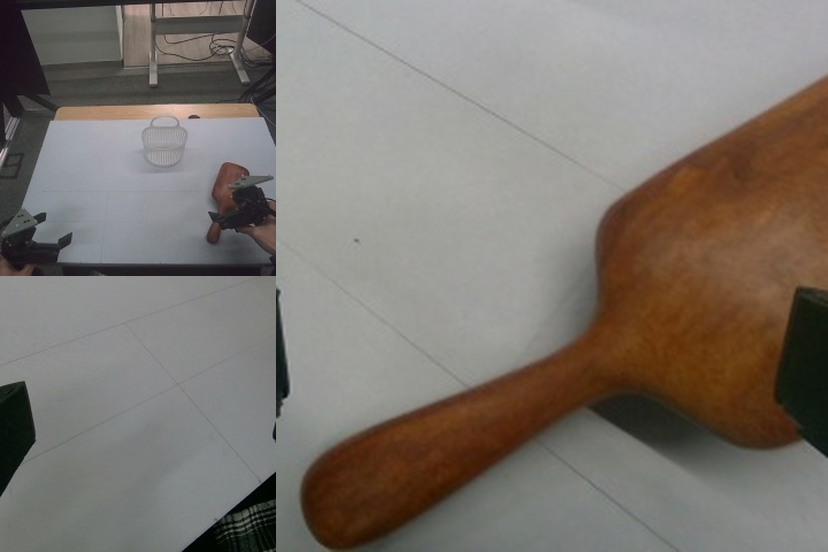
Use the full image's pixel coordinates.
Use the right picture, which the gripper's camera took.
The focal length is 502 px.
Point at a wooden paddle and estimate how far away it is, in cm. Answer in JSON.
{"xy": [732, 286], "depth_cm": 13.0}
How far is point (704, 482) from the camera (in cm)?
15.4
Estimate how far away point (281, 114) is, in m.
0.21
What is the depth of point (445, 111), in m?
0.21
